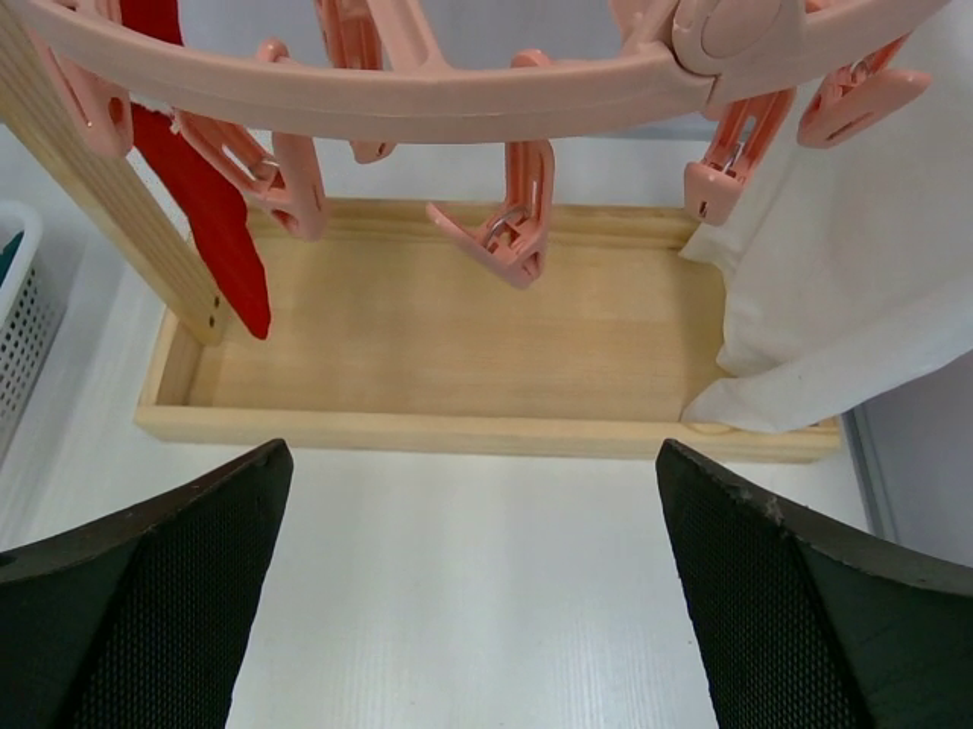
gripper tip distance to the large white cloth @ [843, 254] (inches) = 14.4
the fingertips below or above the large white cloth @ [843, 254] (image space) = below
